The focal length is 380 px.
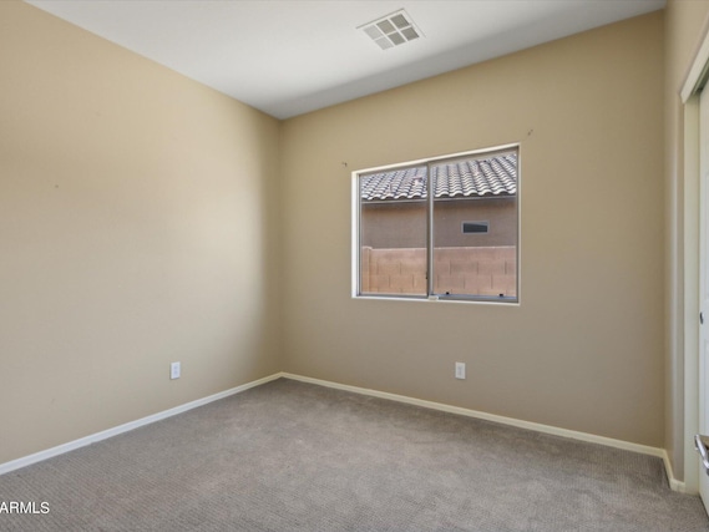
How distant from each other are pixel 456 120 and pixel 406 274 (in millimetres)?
1354

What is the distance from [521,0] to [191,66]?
240 cm

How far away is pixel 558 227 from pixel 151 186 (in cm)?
301

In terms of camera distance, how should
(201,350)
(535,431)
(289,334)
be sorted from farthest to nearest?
1. (289,334)
2. (201,350)
3. (535,431)

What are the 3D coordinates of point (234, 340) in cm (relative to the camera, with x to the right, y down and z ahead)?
(-113, 71, 359)

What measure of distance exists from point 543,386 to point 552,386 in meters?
0.06

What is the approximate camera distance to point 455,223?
318 cm

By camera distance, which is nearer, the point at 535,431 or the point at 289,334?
the point at 535,431

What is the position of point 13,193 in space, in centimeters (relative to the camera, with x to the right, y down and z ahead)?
(-201, -43, 224)

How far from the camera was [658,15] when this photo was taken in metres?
2.29

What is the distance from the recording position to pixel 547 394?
2.64m

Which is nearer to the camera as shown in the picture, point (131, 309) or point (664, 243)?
point (664, 243)

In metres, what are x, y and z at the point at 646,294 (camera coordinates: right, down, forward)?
(1.80, 0.18, 2.32)

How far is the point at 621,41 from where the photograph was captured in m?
2.39

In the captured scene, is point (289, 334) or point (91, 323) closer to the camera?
point (91, 323)

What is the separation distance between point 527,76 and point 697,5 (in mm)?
1177

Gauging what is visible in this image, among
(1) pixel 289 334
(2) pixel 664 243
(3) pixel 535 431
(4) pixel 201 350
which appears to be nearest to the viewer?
(2) pixel 664 243

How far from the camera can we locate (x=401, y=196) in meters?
3.47

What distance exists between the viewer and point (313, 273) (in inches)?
151

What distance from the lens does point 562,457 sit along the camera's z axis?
230 cm

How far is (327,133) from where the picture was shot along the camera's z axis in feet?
12.3

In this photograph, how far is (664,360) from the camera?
2.26 meters

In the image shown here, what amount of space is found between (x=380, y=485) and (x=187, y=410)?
1871 millimetres
